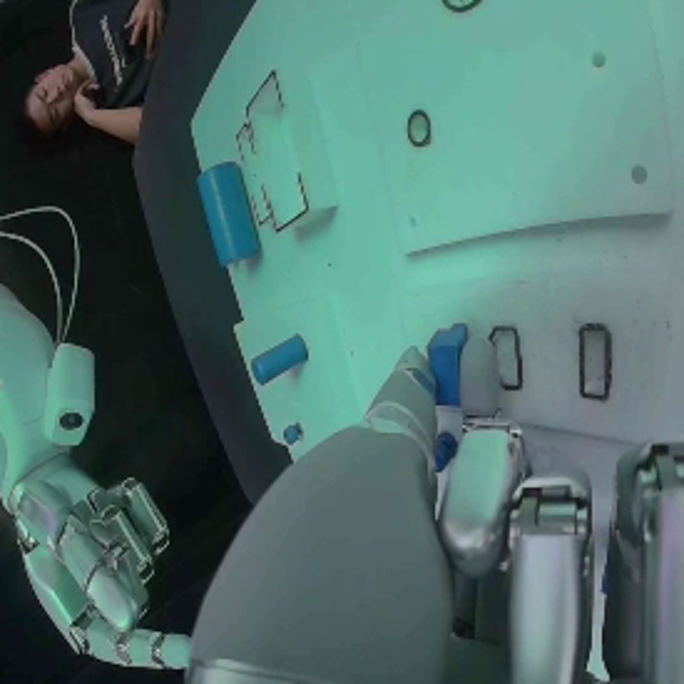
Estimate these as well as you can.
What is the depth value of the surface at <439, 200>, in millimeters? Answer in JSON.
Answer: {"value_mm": 134}
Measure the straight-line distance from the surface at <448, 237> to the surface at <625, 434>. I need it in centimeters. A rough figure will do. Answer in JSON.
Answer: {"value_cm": 10}
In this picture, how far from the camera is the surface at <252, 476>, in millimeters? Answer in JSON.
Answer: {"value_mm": 482}
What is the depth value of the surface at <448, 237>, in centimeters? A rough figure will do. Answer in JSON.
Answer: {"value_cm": 13}
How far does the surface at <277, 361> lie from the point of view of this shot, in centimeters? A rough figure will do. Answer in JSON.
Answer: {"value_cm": 23}
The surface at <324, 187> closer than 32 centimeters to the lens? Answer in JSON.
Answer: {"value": true}
